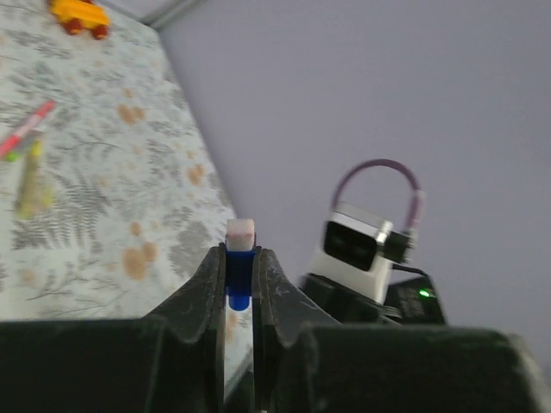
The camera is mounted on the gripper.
Along the camera's viewing axis, the spot at pixel (150, 218) is 558 mm out.
Depth comparison of the spot at pixel (407, 218) and the spot at pixel (93, 220): the farther is the spot at pixel (407, 218).
The z-distance from the camera to the spot at pixel (185, 252) is 611 mm.
The straight-line distance between the spot at pixel (185, 252) and the spot at pixel (435, 323) is 408 mm.
